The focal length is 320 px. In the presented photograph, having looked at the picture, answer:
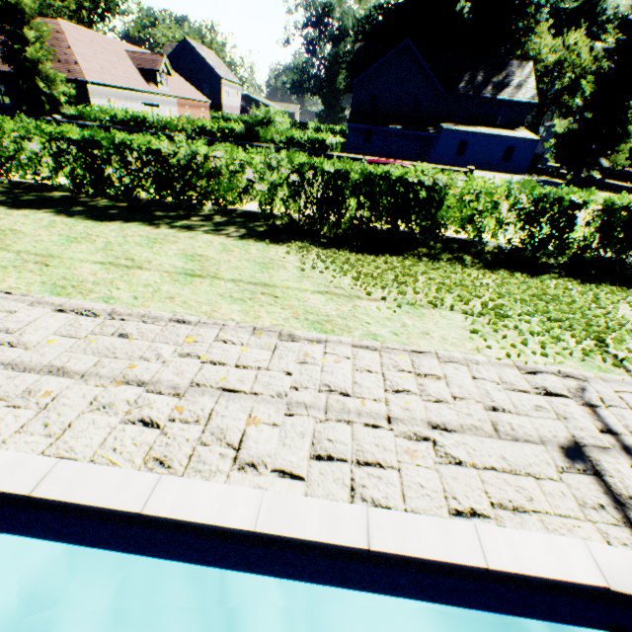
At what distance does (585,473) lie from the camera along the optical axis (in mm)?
3010

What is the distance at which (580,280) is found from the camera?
747cm

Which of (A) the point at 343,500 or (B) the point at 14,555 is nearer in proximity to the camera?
(A) the point at 343,500

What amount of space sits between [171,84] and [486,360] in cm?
4902

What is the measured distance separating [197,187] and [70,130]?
10.8 ft

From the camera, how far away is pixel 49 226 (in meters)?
7.04

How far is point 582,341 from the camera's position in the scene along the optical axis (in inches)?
198

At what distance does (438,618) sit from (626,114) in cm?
3880

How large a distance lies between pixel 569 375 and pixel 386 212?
18.4 ft

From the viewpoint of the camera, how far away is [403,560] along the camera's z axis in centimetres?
238

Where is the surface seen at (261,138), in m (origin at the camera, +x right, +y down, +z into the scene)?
(-3.96, -12.81, 22.84)

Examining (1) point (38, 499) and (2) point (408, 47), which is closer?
(1) point (38, 499)

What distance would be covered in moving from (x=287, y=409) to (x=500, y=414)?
2384mm

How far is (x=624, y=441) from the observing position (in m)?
3.40

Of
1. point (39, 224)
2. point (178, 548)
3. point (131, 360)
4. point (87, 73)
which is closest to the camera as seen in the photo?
point (178, 548)

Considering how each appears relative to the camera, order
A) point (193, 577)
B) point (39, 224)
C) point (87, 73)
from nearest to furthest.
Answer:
point (193, 577) < point (39, 224) < point (87, 73)

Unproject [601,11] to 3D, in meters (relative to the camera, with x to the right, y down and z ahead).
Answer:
(47.52, -50.64, 52.53)

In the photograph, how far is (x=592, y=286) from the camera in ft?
23.8

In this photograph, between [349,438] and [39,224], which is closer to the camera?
[349,438]

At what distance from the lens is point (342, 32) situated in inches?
2539

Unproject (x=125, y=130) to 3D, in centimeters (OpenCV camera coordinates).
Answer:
(-1377, -1341, 2289)

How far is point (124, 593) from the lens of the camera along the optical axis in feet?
10.9

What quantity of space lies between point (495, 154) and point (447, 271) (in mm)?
35911
